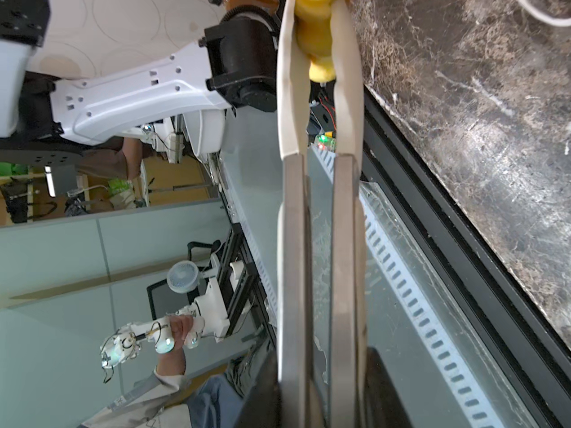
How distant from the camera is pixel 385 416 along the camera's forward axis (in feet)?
0.215

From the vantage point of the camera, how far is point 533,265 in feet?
0.711

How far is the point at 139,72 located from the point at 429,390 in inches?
18.17

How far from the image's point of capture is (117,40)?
0.585m

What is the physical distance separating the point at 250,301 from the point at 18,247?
2421 mm

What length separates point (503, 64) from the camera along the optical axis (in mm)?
210

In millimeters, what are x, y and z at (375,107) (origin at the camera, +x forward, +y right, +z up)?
(336, 107, 117)

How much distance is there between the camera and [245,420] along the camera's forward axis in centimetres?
7.1

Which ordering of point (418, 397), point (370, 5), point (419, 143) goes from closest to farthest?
point (419, 143) → point (370, 5) → point (418, 397)

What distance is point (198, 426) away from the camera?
860 mm

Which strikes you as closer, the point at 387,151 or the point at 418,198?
the point at 418,198

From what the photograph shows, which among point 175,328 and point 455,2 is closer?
point 455,2

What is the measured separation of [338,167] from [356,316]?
0.041 meters

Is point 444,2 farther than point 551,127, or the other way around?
point 444,2

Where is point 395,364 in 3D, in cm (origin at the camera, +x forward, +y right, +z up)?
(36.9, 13.8, -17.3)

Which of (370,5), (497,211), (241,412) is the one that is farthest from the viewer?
(370,5)

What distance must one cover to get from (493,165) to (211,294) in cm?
88.7

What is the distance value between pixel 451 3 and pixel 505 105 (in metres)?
0.100

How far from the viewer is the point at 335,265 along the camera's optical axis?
0.281ft

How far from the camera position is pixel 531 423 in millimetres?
234

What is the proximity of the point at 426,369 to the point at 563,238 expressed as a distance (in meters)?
0.198

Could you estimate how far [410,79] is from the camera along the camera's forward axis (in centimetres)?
28.8

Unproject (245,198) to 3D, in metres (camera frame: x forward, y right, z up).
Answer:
(0.737, -0.088, 0.037)
